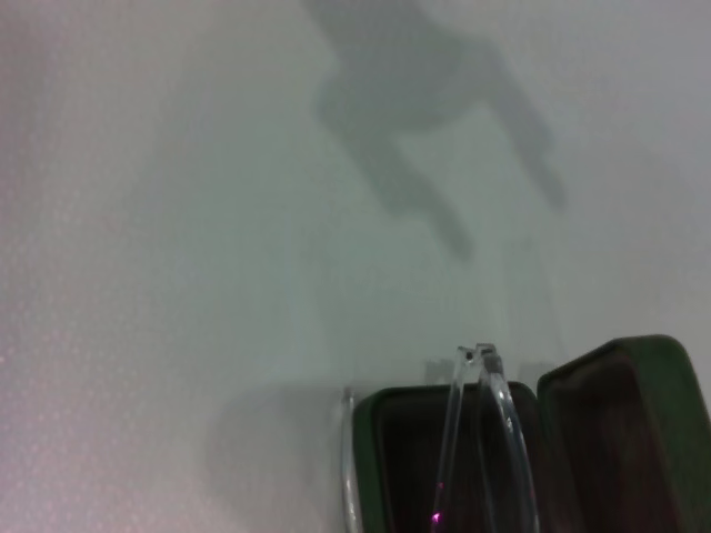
the point at column 414, row 91 camera range - 0.273 meters
the point at column 163, row 119–the point at column 463, row 361 distance - 0.129 meters
Distance (the point at column 40, row 42, the point at column 33, row 168) - 0.044 meters
distance from the point at column 407, row 281 to the point at column 537, row 173 - 0.089 meters
the point at column 33, row 168 camera depth - 0.193 meters
the point at column 537, row 173 z-depth - 0.287 meters
camera-to-point at column 463, row 361 distance - 0.235 meters
the point at column 40, row 42 camera range - 0.208 meters
